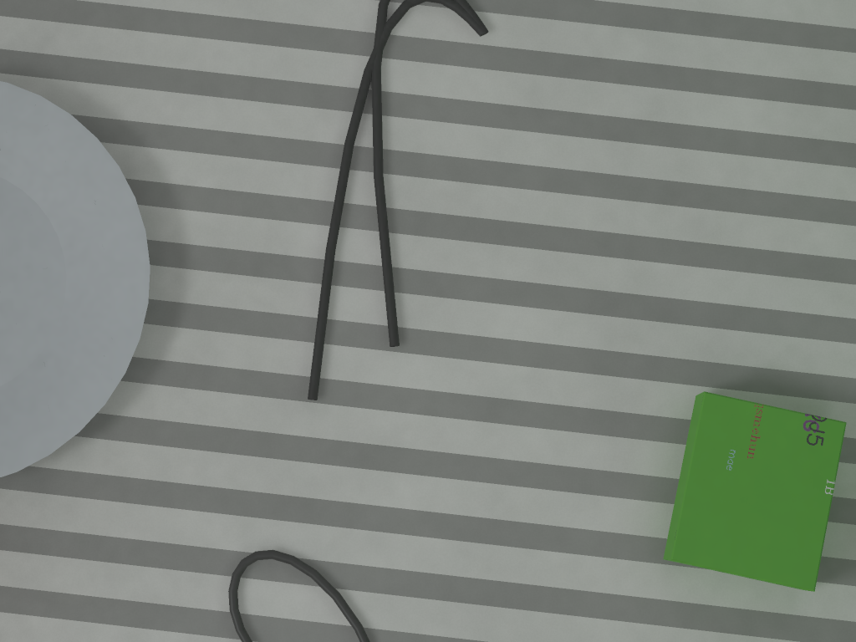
### How far is point (299, 123) from the box at (755, 491)?
a. 29.9 centimeters
b. 56.3 centimeters
c. 106.2 centimeters
a

### Please tell me the depth of the box at (755, 491) as seen from the camera.
a. 84.0 centimeters
b. 181.1 centimeters
a

### Distance between point (53, 433) and point (516, 580) please
a. 44.5 centimeters
b. 24.4 centimeters
b

### From the viewpoint of this shot, is point (53, 433) under 65 centimeters away?
a. No
b. Yes
a

### I want to know how far point (432, 245) is from the camera.
a. 56.9 centimeters
b. 88.4 centimeters
b

### How far does point (722, 452) sit from point (382, 15)?
a. 28.6 centimeters
b. 49.0 centimeters
a

